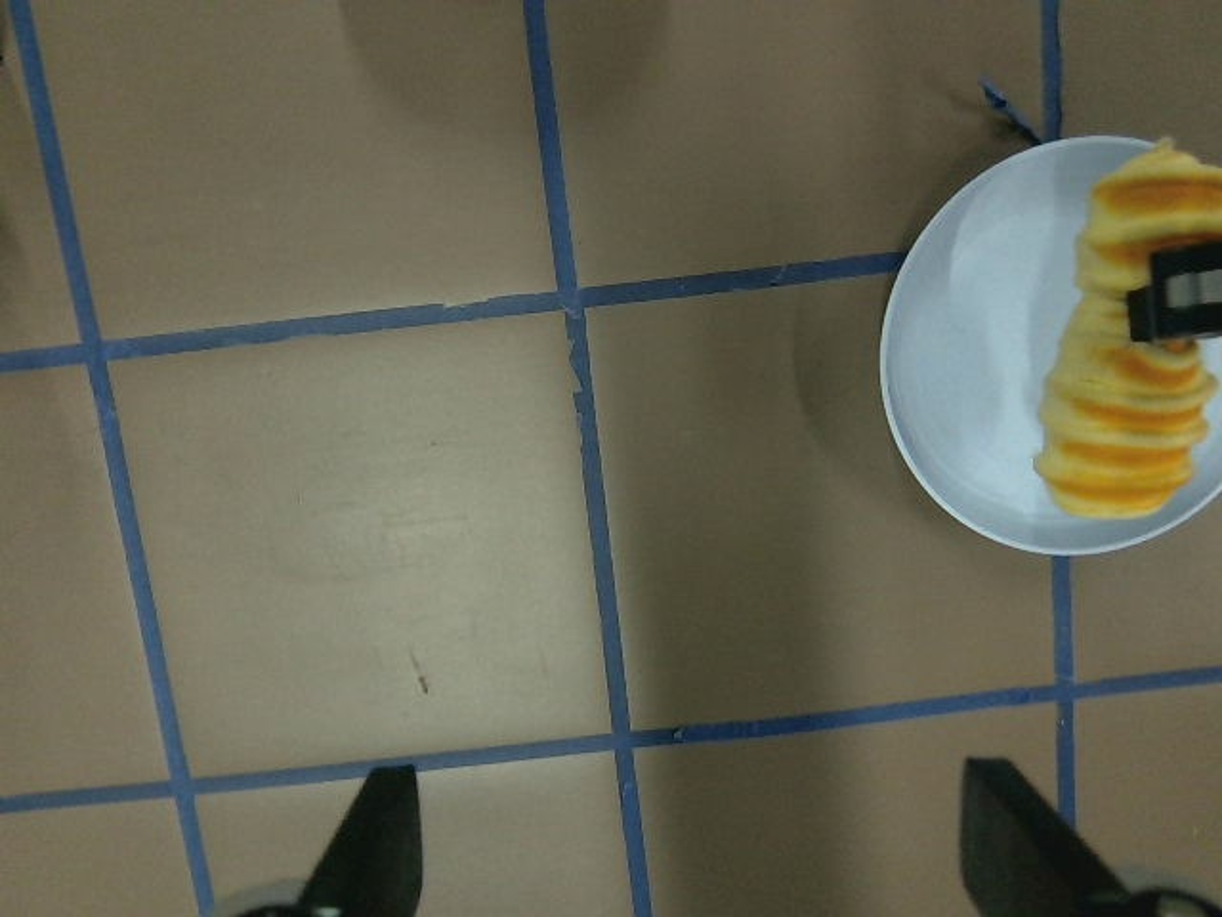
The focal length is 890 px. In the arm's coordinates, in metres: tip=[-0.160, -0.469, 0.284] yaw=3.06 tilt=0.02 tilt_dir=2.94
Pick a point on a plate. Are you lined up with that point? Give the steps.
Plate: at (974, 381)
Going straight down, the gripper lands at: (632, 506)
Offset right in the image ≈ 0.175 m
Offset up in the image ≈ 0.061 m
Image right, in the arm's axes = (cos(yaw), sin(yaw)) = (cos(3.06), sin(3.06)) = (-0.997, 0.082)
Image up, in the arm's axes = (-sin(yaw), cos(yaw)) = (-0.082, -0.997)
Move = offset right × image right + offset up × image up = 0.175 × (-0.997, 0.082) + 0.061 × (-0.082, -0.997) = (-0.179, -0.046) m
Goal = tip + move = (-0.160, -0.469) + (-0.179, -0.046) = (-0.339, -0.515) m
Distance to move = √((-0.179)² + (-0.046)²) = 0.185 m
Lined up (within 0.02 m)? 0.185 ≥ 0.02, so no
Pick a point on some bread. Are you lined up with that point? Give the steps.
Bread: at (1127, 362)
Going straight down, the gripper lands at: (632, 506)
Offset right in the image ≈ 0.195 m
Offset up in the image ≈ 0.071 m
Image right, in the arm's axes = (cos(yaw), sin(yaw)) = (cos(3.06), sin(3.06)) = (-0.997, 0.082)
Image up, in the arm's axes = (-sin(yaw), cos(yaw)) = (-0.082, -0.997)
Move = offset right × image right + offset up × image up = 0.195 × (-0.997, 0.082) + 0.071 × (-0.082, -0.997) = (-0.200, -0.055) m
Goal = tip + move = (-0.160, -0.469) + (-0.200, -0.055) = (-0.360, -0.524) m
Distance to move = √((-0.200)² + (-0.055)²) = 0.207 m
Lined up (within 0.02 m)? 0.207 ≥ 0.02, so no
